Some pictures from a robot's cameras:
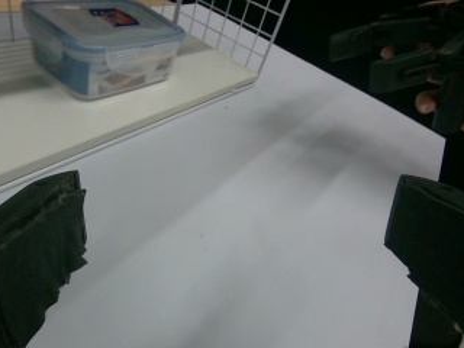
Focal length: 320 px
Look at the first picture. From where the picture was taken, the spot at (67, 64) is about 23.5cm away.
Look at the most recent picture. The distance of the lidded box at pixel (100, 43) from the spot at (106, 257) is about 15.9cm.
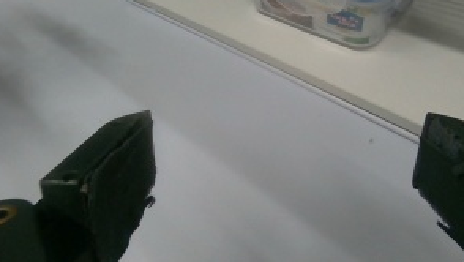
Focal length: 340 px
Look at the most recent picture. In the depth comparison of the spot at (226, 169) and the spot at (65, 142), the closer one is the spot at (226, 169).
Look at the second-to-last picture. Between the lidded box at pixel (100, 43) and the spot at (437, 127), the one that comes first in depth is the lidded box at pixel (100, 43).
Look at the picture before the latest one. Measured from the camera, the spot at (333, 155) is 35.6cm away.
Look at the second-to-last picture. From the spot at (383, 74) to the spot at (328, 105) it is 21.1cm.
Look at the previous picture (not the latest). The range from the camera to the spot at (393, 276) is 25.1cm.
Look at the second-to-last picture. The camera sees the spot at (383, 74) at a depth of 24.6cm.
